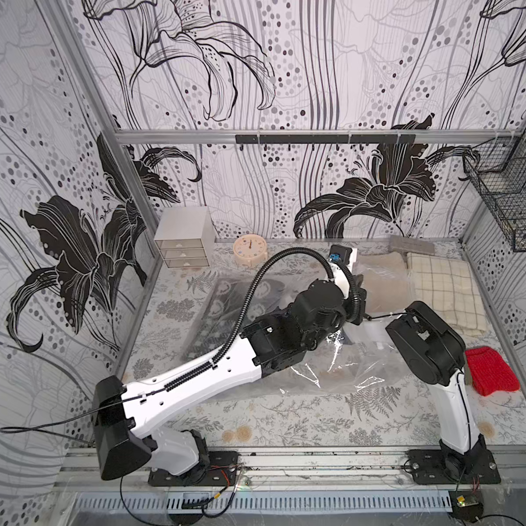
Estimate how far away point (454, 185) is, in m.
1.10
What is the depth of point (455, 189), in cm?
111.3
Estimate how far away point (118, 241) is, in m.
0.99
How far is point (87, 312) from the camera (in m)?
0.85
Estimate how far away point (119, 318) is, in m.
1.00
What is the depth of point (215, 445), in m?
0.79
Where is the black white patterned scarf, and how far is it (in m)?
(233, 296), 0.904 m
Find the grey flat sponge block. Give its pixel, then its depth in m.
(401, 244), 1.181 m
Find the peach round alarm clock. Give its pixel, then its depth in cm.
(250, 250), 117.4 cm
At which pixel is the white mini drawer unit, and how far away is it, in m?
(184, 236), 1.065 m
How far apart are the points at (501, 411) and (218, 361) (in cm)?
78.1
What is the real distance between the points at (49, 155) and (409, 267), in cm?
103.8
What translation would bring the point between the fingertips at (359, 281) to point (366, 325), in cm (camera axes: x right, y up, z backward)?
1.8, -9.5, -1.8
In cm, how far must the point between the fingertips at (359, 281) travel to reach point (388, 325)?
10.7
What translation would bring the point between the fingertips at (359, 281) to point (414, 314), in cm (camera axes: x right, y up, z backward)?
9.8, -6.4, 4.2
